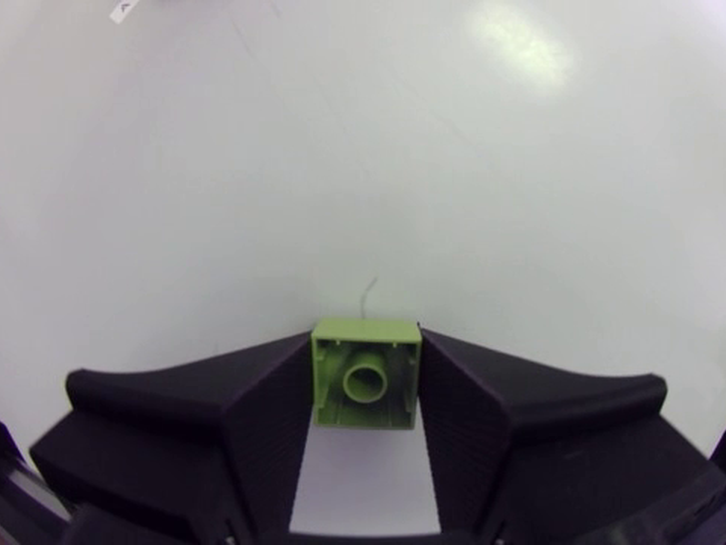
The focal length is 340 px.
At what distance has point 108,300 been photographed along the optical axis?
12.5 centimetres

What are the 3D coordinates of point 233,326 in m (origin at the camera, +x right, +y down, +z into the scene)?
(-0.049, 0.021, 0.122)

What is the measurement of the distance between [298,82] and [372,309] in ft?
0.28

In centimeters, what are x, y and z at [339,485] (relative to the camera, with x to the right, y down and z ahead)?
(-1.0, 9.4, 13.1)

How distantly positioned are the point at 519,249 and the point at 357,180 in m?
0.06

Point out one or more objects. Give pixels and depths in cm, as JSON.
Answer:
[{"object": "brick", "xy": [366, 376], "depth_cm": 11.2}]

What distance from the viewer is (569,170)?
0.353ft

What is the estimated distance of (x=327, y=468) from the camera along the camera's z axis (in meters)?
0.13

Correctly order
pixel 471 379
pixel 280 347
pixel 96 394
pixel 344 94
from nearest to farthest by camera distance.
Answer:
pixel 96 394 → pixel 471 379 → pixel 280 347 → pixel 344 94

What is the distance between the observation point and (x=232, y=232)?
0.384 ft

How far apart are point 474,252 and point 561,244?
0.04 metres

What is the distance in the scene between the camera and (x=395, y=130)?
0.11 m

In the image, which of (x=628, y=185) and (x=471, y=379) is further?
(x=628, y=185)

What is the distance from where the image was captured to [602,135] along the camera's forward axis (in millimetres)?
105

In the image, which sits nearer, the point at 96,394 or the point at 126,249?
the point at 96,394

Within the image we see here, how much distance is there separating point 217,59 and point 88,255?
0.345 feet

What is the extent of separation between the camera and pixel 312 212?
11.5 cm

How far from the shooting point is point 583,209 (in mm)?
110
